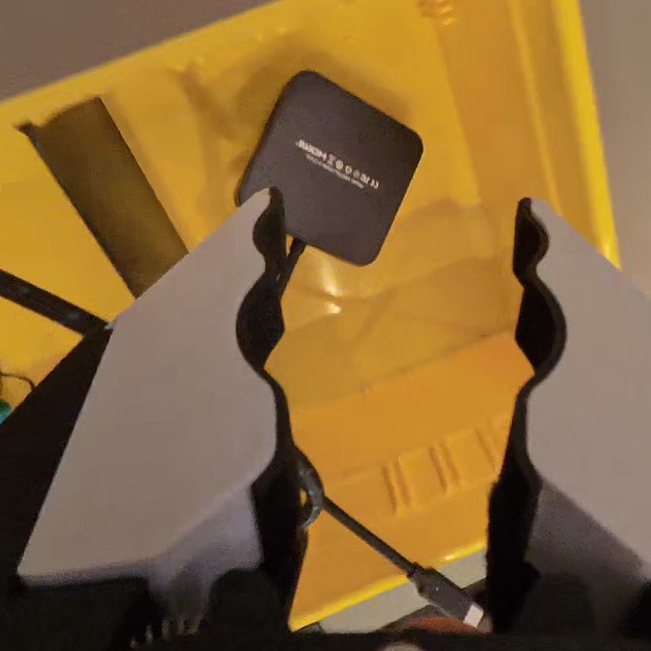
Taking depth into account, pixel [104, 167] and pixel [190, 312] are 139 millimetres apart.
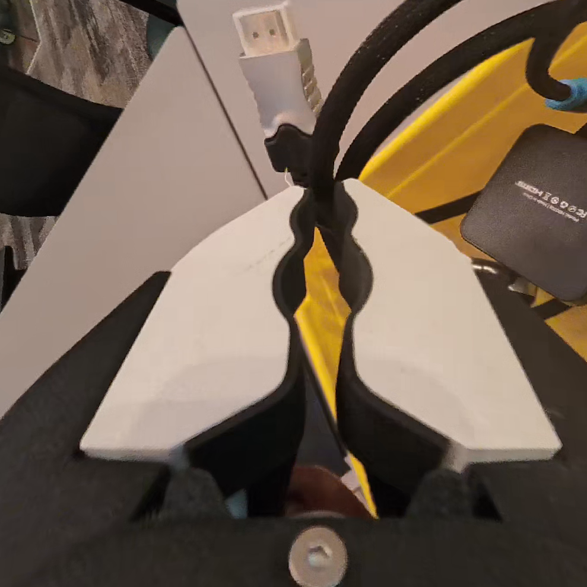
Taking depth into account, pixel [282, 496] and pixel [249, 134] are 311 millimetres apart.
